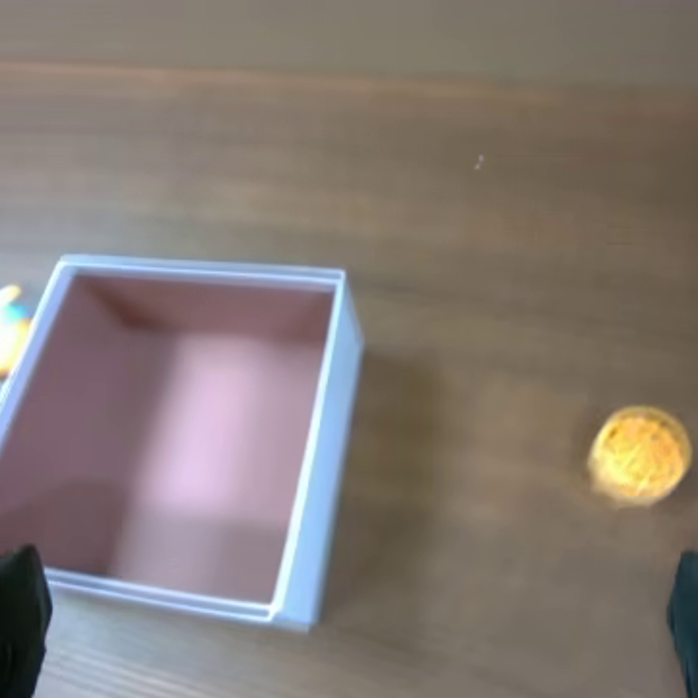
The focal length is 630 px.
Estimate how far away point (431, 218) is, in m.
0.497
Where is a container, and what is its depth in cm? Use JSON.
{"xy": [158, 464], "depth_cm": 42.9}
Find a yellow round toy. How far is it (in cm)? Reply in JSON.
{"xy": [638, 452], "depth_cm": 37.0}
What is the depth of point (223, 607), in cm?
29.4
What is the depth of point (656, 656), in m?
0.343
